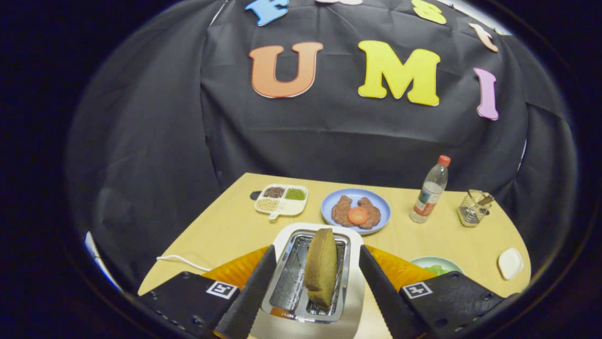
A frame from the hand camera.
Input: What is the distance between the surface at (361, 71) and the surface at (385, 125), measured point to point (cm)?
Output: 28.9 centimetres.
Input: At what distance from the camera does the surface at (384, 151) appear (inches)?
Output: 26.7 inches.
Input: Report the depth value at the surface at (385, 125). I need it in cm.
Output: 63.7 centimetres.
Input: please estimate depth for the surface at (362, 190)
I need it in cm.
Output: 56.0 centimetres.
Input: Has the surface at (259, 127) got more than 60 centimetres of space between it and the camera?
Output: Yes.
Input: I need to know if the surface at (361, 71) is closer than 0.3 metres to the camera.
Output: No.
